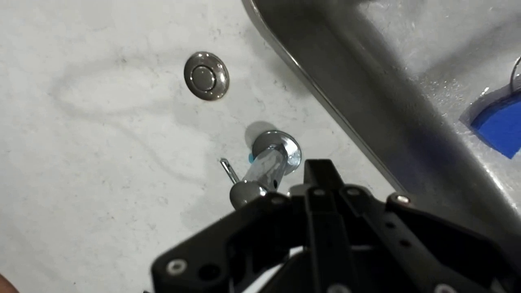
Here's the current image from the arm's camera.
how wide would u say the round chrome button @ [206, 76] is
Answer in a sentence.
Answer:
Width-wise, the round chrome button @ [206, 76] comes in at 4.4cm.
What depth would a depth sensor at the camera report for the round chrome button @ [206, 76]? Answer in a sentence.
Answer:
The range from the camera to the round chrome button @ [206, 76] is 28.5cm.
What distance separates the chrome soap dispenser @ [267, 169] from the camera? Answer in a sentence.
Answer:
The chrome soap dispenser @ [267, 169] has a depth from the camera of 25.0cm.
